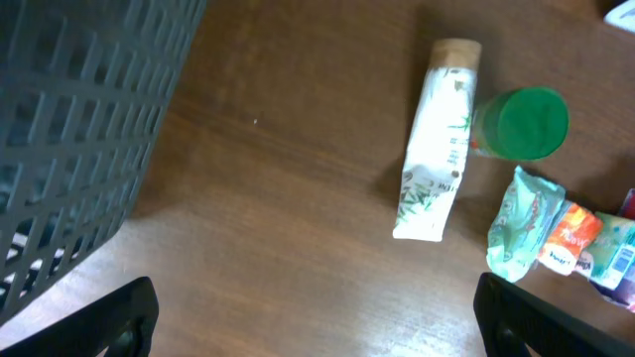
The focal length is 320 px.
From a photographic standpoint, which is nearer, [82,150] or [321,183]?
[82,150]

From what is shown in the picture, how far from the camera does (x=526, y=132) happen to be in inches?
11.21

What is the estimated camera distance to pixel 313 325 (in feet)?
1.295

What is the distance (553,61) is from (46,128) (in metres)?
0.461

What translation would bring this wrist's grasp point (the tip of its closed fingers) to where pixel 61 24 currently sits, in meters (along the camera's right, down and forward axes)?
(-0.112, -0.102, 0.045)

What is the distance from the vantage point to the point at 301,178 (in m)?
0.369

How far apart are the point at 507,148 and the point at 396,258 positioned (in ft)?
0.575

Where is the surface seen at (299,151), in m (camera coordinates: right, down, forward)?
(-0.022, -0.032, 0.364)

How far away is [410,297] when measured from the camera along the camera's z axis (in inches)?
15.52

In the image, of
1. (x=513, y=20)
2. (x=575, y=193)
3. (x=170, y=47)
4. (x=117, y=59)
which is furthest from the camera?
(x=575, y=193)

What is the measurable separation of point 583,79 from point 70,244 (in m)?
0.526

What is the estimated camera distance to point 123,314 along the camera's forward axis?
0.078 metres

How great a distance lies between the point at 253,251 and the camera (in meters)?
0.379

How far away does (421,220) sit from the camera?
0.330 m

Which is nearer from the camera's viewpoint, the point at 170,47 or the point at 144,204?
the point at 170,47

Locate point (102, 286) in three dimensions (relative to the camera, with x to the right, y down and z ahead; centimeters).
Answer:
(-25.5, 12.7, 37.8)

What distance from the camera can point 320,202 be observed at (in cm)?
37.4

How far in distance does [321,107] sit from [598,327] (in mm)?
449

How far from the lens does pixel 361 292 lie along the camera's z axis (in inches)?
15.39

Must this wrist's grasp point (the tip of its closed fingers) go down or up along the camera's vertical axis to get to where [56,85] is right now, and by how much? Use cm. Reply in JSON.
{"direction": "up", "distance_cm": 7.9}

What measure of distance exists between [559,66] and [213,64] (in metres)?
0.386

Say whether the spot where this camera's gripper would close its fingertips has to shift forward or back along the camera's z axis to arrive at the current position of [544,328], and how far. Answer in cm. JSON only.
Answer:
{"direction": "back", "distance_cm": 2.7}

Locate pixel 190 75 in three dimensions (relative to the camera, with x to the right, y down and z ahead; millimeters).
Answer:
(-139, -112, 348)

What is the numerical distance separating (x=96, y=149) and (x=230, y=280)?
22.4cm

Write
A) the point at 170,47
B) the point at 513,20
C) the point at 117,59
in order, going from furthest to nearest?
the point at 513,20
the point at 170,47
the point at 117,59

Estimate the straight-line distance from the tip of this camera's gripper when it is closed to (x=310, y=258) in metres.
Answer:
0.294

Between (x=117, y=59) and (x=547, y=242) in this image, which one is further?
(x=547, y=242)
